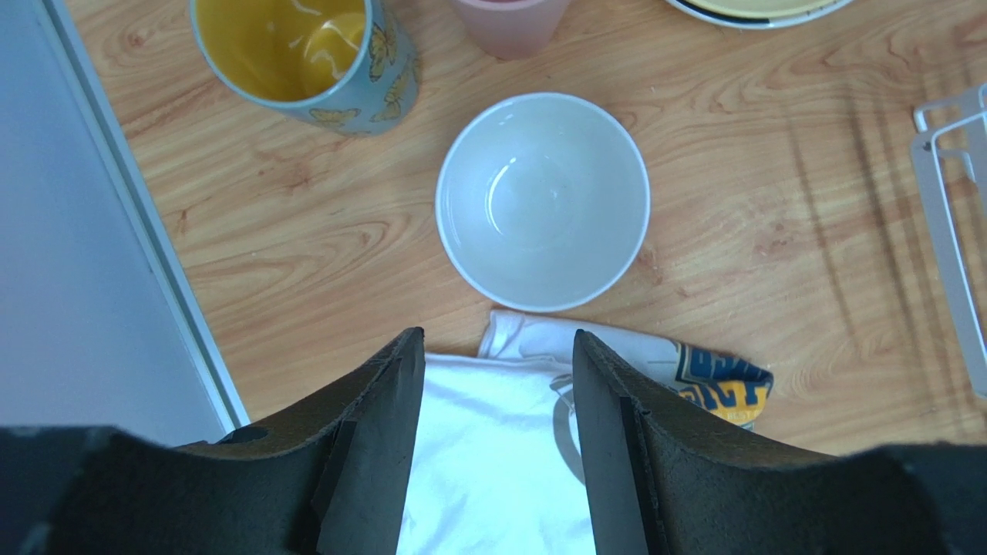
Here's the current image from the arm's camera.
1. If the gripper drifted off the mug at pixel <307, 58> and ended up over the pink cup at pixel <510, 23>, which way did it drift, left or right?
Right
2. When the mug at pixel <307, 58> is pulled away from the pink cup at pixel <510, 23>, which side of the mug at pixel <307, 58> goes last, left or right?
Right
